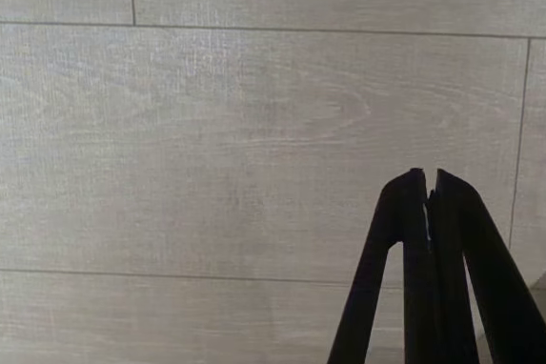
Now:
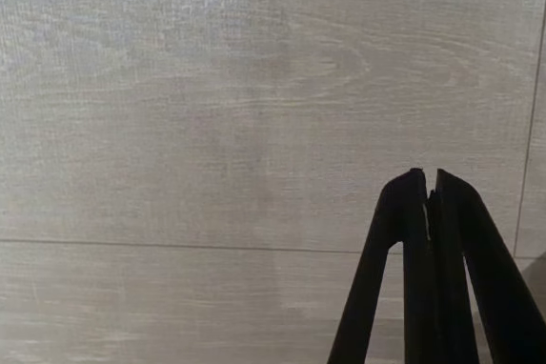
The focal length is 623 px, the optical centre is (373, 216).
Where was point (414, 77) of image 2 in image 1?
[410, 119]
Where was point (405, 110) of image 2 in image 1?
[402, 149]
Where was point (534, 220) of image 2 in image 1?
[522, 251]
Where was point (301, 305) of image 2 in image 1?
[304, 334]
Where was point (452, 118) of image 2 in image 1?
[445, 157]
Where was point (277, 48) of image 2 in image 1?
[287, 93]
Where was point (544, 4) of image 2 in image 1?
[526, 54]
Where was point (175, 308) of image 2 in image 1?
[185, 337]
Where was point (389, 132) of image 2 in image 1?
[387, 170]
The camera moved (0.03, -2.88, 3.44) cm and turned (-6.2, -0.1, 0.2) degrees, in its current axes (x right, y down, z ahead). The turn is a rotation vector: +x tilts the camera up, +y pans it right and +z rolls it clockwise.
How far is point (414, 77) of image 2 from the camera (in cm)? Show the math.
Same point in image 1: (410, 119)
Lens distortion: small
Corrected for the turn = (410, 119) rotated by (6.2, 0.1, -0.2) degrees = (411, 48)
Shift in y = 48 - 77 = -29 px
Pixels from centre = 48 - 216 = -168 px
Depth = (focal length * move down - pixels from centre * move ahead) / shift = (623 * (-2.88) - (-168) * 3.44) / (-29) = (-1794.24 - (-577.92)) / (-29) = -1216.32 / (-29) = 41.9 cm
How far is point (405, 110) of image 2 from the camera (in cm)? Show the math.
Same point in image 1: (402, 149)
Lens distortion: small
Corrected for the turn = (402, 149) rotated by (6.2, 0.1, -0.2) degrees = (403, 80)
Shift in y = 80 - 110 = -30 px
Pixels from centre = 80 - 216 = -136 px
Depth = (focal length * move down - pixels from centre * move ahead) / shift = (623 * (-2.88) - (-136) * 3.44) / (-30) = (-1794.24 - (-467.84)) / (-30) = -1326.4 / (-30) = 44.2 cm
